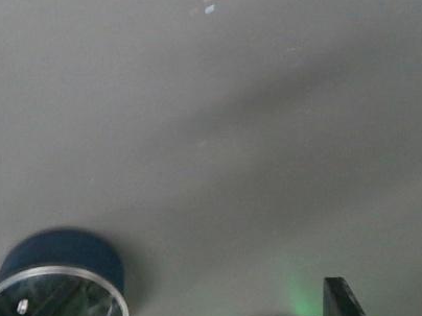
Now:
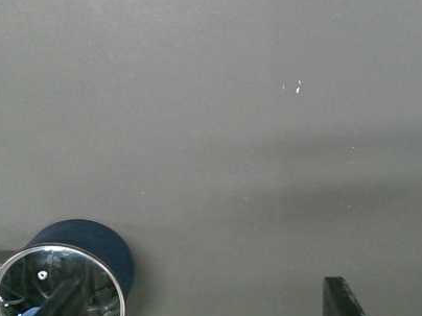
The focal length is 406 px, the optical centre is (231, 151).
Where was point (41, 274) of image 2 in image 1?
[22, 304]
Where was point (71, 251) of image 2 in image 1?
[44, 271]
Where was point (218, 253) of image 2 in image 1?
[197, 207]
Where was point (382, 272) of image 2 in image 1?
[362, 161]
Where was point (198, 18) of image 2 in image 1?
out of view
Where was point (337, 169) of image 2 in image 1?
[284, 77]
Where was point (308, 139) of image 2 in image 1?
[242, 57]
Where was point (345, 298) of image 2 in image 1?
on the gripper
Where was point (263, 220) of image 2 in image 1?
[228, 158]
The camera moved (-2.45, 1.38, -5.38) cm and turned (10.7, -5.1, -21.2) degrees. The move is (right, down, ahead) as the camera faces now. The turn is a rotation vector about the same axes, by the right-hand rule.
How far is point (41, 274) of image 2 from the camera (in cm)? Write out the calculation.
Match in image 1: (22, 304)
Lens distortion: small
With the camera's turn undone = (22, 304) rotated by (-10.7, 5.1, 21.2) degrees = (-3, 301)
Parallax in x = -3 - 41 = -44 px
Pixels from centre = -3 - 231 = -234 px
Depth = (focal length * move right - pixels from centre * move ahead) / parallax = (406 * (-2.45) - (-234) * (-5.38)) / (-44) = (-994.7 - 1258.92) / (-44) = -2253.62 / (-44) = 51.2 cm
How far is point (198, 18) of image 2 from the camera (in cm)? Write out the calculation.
Match in image 1: out of view, so can't triangulate
Estimated depth ≈ 50.8 cm
